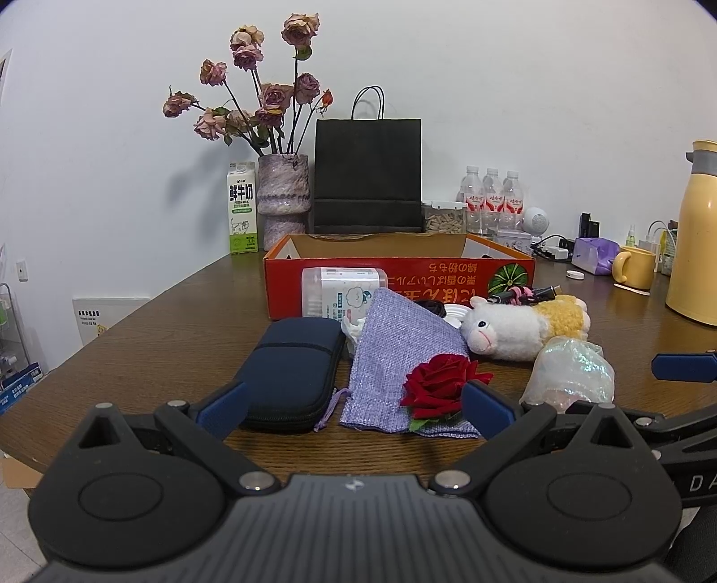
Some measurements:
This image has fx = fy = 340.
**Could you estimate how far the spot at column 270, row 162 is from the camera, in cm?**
Roughly 73.1 centimeters.

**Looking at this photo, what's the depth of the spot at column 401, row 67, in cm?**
Roughly 75.7 centimeters.

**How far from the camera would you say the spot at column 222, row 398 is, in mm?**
Roughly 115 millimeters.

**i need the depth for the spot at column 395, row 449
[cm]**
Roughly 18.8 centimeters.

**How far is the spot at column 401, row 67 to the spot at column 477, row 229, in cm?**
Roughly 49.9 centimeters.

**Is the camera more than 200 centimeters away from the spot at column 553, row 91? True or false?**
False.

